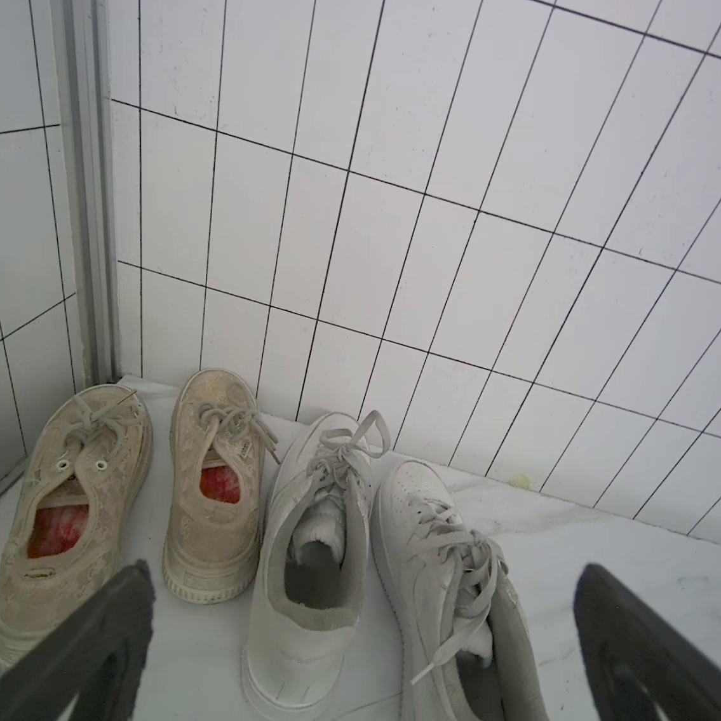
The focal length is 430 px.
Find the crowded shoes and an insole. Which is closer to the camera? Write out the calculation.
Crowded shoes: pixel (213, 540), depth: about 32.5 cm
Insole: pixel (57, 528), depth: about 29.3 cm
Comparison: 29.3 < 32.5
Closer to the camera: insole
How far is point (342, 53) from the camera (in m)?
0.377
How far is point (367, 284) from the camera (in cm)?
47.6
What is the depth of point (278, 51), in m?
0.380
